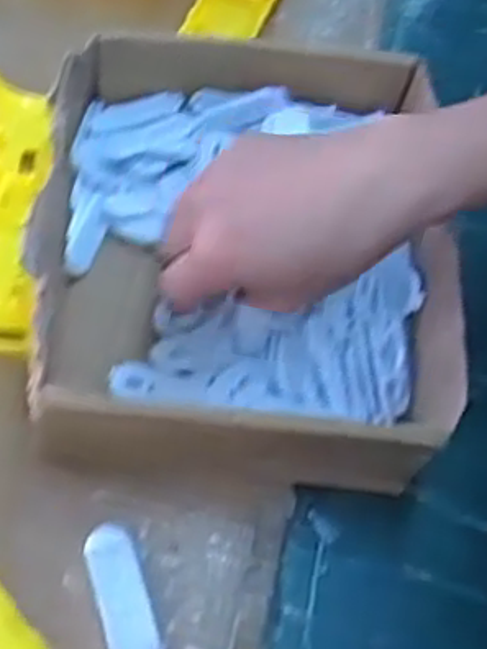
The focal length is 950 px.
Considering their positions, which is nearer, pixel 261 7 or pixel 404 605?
pixel 404 605

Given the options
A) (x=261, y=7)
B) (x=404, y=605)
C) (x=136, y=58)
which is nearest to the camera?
(x=404, y=605)

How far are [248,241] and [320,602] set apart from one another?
16.1 cm

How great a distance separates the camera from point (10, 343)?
44.9cm

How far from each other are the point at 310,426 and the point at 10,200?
20.7 centimetres

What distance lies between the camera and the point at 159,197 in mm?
487

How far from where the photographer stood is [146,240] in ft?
1.593

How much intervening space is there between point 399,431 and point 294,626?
9.8 cm

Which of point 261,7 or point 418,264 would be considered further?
point 261,7

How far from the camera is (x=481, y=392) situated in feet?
1.562

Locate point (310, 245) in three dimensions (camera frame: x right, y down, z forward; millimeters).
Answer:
(27, -32, 383)

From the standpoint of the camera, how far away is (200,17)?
539 millimetres

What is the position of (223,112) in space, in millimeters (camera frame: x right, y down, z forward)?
(-10, -112, 494)

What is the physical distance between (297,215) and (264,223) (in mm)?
13

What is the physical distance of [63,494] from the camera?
1.438ft

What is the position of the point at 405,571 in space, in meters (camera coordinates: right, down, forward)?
(0.070, 0.107, 0.439)

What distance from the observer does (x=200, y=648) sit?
408 millimetres

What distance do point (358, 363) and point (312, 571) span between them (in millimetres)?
94

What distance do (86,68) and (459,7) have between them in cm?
26.2

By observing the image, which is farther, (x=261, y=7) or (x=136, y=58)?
(x=261, y=7)

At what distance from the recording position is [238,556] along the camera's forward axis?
0.425 meters

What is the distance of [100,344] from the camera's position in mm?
679

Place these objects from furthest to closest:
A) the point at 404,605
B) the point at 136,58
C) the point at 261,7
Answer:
the point at 261,7 > the point at 136,58 > the point at 404,605
